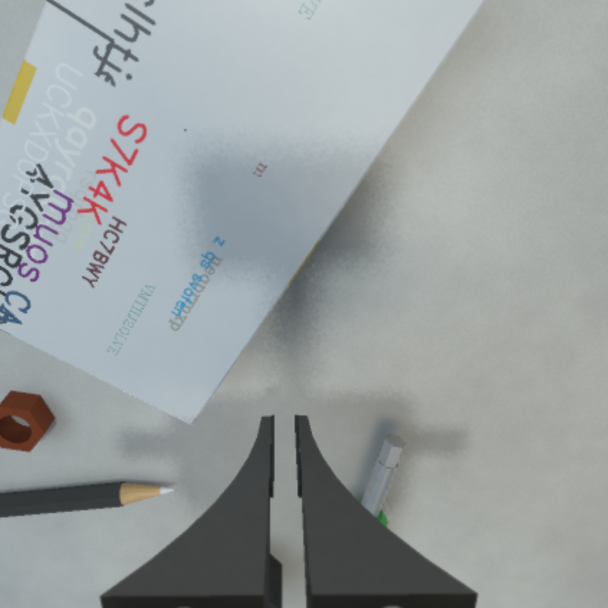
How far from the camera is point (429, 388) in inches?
7.87

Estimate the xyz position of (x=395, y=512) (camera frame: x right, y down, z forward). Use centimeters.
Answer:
(3.8, 8.7, 22.5)

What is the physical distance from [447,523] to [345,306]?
4.38 inches

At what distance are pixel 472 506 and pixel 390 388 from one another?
0.069 metres

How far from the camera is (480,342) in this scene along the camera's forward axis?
192 mm

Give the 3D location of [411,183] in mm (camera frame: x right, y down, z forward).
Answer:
(33, -37, 168)

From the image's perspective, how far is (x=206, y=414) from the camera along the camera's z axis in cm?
20.2

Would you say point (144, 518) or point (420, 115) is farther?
point (144, 518)

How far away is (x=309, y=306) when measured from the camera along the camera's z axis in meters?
0.184

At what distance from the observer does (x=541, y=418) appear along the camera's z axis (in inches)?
8.15

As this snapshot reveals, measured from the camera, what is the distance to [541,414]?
0.677ft

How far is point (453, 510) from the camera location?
0.226 metres

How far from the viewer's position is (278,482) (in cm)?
21.7

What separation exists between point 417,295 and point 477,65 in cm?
7.2

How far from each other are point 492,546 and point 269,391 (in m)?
0.123

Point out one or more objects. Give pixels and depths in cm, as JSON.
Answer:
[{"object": "box", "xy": [196, 128], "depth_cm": 13.3}, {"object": "nut", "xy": [15, 430], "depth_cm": 19.8}, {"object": "pencil", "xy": [10, 503], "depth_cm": 20.8}]

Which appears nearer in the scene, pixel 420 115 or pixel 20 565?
pixel 420 115
